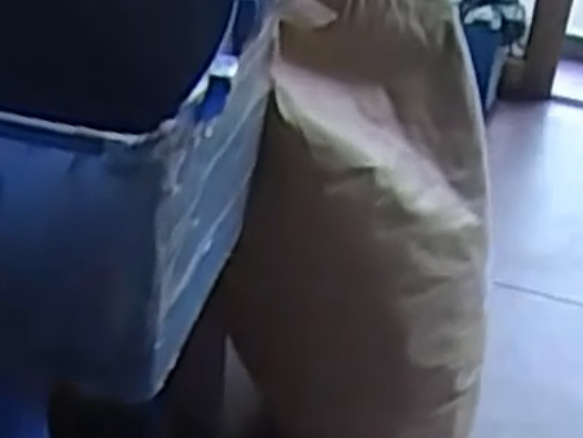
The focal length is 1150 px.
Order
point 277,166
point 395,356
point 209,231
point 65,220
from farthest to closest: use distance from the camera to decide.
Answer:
point 395,356
point 277,166
point 209,231
point 65,220

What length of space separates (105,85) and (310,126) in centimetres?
20.9

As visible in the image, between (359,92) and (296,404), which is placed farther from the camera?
(296,404)

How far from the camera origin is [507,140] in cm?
213.4

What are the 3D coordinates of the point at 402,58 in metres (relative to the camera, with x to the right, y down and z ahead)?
(0.118, -0.171, 1.220)

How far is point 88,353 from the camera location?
0.918 meters

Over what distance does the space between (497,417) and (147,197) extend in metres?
0.974

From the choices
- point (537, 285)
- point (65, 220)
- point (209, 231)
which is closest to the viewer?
point (65, 220)

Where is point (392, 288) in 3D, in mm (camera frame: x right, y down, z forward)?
(108, 75, 1230)

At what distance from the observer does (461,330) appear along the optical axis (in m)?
1.355

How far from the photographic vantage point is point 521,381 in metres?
1.665

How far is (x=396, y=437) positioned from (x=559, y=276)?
0.659 m

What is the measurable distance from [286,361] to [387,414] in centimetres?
13.2

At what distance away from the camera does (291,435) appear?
1380 millimetres

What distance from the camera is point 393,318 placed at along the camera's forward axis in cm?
124.9

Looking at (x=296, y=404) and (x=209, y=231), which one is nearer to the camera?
(x=209, y=231)

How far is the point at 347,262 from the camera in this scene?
1.218 metres

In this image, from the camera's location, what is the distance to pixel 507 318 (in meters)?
1.763

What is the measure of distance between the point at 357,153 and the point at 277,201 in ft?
0.319

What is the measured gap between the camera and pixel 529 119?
2.156 metres

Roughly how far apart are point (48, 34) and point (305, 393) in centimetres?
51.6

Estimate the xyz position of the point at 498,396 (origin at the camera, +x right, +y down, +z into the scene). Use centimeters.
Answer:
(29.6, 25.4, 163.7)
